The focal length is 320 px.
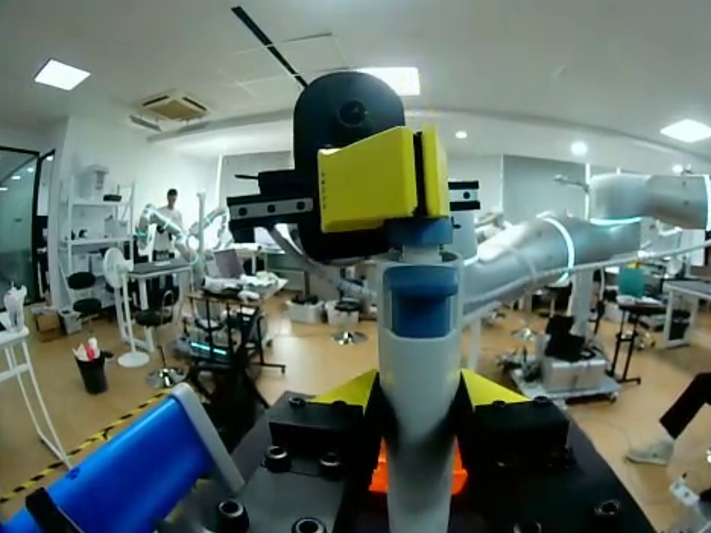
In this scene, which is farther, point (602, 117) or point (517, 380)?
point (602, 117)

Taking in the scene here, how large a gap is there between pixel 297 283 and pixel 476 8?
189.56 inches

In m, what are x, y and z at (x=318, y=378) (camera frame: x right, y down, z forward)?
(-0.311, 0.868, 2.402)

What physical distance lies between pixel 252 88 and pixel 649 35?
3652 millimetres

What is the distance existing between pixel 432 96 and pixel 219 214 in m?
2.628

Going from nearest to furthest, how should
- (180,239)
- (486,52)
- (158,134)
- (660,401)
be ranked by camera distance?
1. (660,401)
2. (486,52)
3. (180,239)
4. (158,134)

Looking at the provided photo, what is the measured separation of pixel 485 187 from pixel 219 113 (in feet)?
13.961

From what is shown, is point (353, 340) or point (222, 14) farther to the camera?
point (353, 340)

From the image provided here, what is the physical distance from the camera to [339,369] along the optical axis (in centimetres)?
259.2

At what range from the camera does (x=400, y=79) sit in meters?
2.684

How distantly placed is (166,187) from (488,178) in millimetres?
5549

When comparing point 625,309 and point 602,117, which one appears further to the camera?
point 602,117

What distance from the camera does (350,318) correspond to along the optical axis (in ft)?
11.810

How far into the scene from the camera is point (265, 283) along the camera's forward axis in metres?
2.199

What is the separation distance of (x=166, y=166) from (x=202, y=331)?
376.0 centimetres

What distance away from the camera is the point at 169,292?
2.028 m

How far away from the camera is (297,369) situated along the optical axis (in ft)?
8.422

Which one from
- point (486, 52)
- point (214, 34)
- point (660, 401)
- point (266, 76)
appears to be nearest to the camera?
point (660, 401)

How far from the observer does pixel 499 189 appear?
191.75 inches

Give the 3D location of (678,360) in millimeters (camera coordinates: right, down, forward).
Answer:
(3104, 1032, 1875)

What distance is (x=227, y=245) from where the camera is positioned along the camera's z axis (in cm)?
314.8

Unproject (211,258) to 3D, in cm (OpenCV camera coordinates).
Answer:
(-139.5, -5.8, 290.1)

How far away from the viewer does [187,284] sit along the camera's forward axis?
3.332 metres
